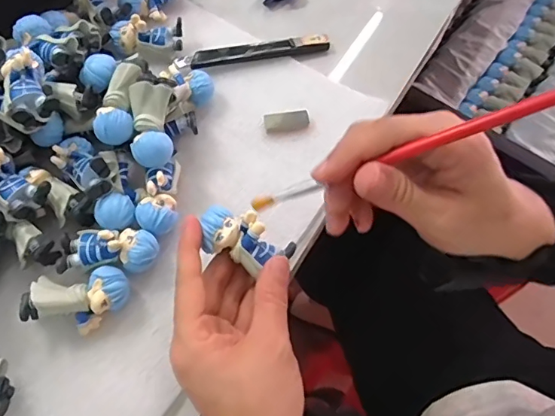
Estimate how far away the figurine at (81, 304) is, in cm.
29.2
